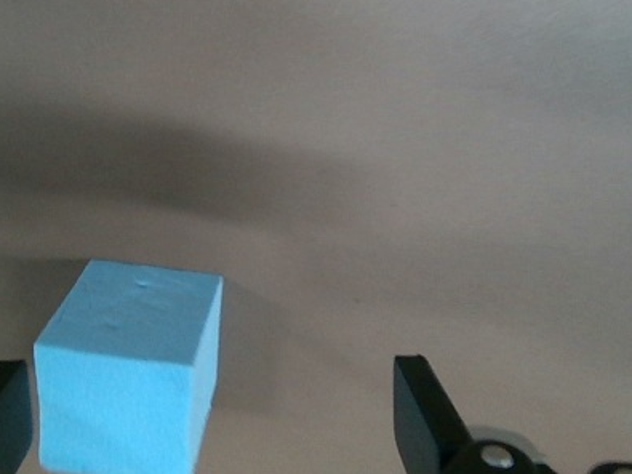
**Quick check: fingertips to the blue block near (127, 351), along the approach axis, how far?
A: 88 millimeters
B: 320 millimeters
C: 167 millimeters
D: 46 millimeters**
D

**Where does the blue block near (127, 351) sit laterally compared with the fingertips?
A: left by 32 millimeters
B: right by 32 millimeters**
A

